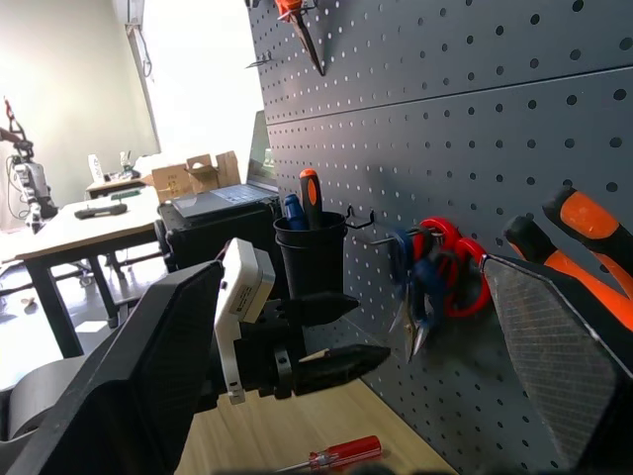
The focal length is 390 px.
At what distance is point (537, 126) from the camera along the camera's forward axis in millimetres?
240

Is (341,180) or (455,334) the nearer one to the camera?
(455,334)

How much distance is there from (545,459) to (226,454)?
0.35 meters

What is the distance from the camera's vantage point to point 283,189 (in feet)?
2.29

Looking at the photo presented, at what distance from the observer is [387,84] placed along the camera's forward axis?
361 millimetres

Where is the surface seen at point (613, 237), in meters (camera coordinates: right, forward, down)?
(0.128, 0.164, 0.000)

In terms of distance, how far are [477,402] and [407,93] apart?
0.930 ft

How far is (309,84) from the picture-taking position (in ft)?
1.67

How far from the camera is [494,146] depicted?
27.2cm

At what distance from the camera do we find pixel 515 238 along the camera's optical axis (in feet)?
0.71

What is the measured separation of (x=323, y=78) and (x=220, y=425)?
473mm

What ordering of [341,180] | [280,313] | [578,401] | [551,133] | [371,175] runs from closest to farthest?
[578,401], [551,133], [280,313], [371,175], [341,180]

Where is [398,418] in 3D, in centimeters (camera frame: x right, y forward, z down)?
(11.0, 49.4, 23.0)

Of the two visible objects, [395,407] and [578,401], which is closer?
[578,401]

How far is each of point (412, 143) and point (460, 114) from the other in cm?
6.1

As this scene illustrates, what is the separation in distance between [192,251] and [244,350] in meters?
0.64

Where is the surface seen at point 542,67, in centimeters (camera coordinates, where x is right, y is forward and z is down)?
(13.7, 22.9, -10.0)

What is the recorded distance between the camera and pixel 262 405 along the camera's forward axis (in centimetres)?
55.5

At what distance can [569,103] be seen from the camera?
0.728ft

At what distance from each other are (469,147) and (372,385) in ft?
1.23

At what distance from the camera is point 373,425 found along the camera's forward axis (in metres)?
0.49

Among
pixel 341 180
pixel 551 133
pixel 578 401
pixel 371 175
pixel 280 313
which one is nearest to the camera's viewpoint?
pixel 578 401
